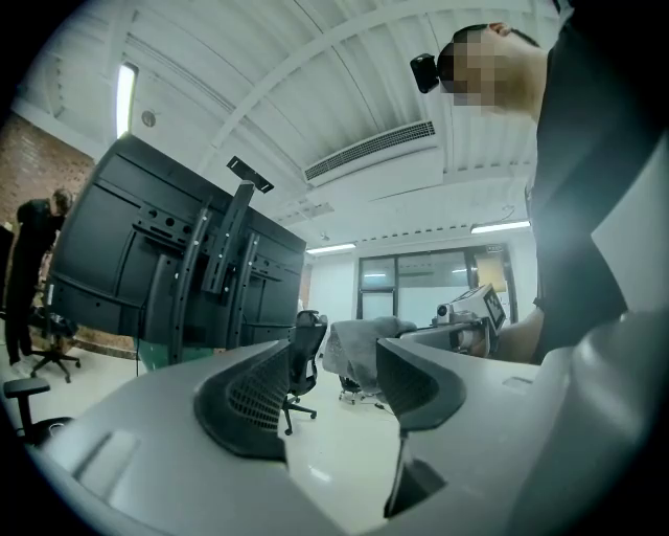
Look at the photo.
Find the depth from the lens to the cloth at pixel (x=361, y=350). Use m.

~0.14 m

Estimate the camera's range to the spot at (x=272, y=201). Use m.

~2.51 m

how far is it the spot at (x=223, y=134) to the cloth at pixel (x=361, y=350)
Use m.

~2.17 m

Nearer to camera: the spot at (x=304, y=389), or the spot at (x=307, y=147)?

The spot at (x=304, y=389)

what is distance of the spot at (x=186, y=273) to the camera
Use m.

~0.39 m

